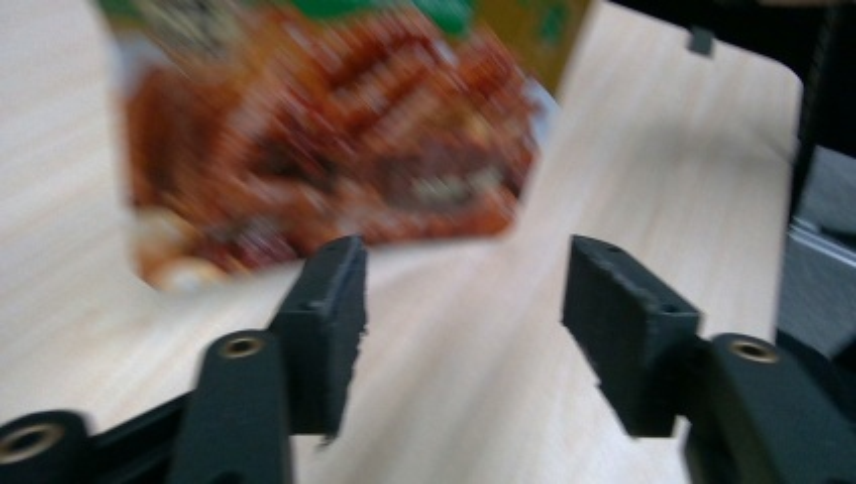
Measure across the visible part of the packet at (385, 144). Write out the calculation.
Real size ≈ 16.0 cm
Edge pixels: (128, 144), (538, 144)
Apparent size = 538 - 128 = 410 px
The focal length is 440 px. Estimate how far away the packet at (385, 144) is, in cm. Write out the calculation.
Depth = focal length * real size / apparent size = 440 * 16.0 / 410 = 17.2 cm
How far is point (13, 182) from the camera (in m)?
0.218
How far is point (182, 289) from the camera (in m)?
0.190
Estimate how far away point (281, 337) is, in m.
0.071
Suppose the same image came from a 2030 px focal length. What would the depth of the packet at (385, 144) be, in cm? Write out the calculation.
Depth = focal length * real size / apparent size = 2030 * 16.0 / 410 = 79.2 cm
